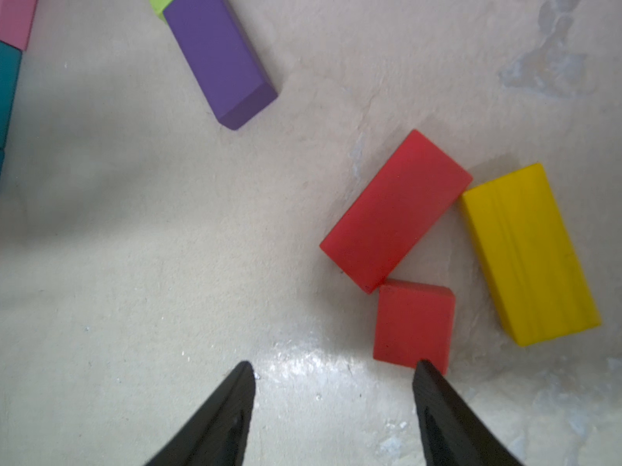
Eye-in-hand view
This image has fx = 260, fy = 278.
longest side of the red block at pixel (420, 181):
6.0 cm
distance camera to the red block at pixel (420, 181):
10.6 cm
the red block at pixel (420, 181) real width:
2.9 cm
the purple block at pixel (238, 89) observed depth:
12.2 cm
